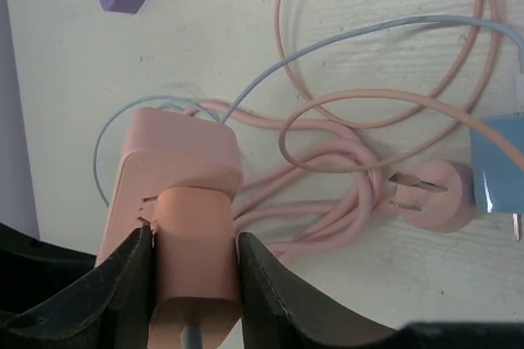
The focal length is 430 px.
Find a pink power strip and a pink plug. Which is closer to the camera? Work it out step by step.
Pink power strip: pixel (178, 176), depth ≈ 15.0 cm
Pink plug: pixel (433, 199), depth ≈ 21.1 cm
Depths: 15.0 < 21.1
Closer: pink power strip
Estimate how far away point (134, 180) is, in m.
0.151
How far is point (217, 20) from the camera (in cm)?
32.9
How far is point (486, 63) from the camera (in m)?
0.202
